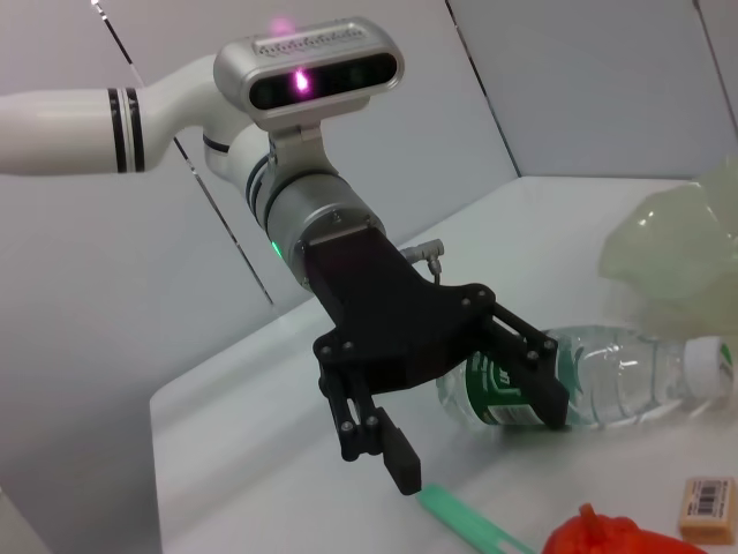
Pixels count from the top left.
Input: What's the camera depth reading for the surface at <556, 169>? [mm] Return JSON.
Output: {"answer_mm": 916}
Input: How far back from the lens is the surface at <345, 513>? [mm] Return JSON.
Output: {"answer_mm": 468}
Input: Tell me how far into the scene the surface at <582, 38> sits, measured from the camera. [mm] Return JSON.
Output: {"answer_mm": 736}
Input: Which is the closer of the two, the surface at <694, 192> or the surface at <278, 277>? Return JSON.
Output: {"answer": "surface at <694, 192>"}
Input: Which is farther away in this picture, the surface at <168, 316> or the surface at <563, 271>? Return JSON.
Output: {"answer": "surface at <168, 316>"}
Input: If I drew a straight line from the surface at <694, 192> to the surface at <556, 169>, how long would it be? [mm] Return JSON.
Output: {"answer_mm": 361}
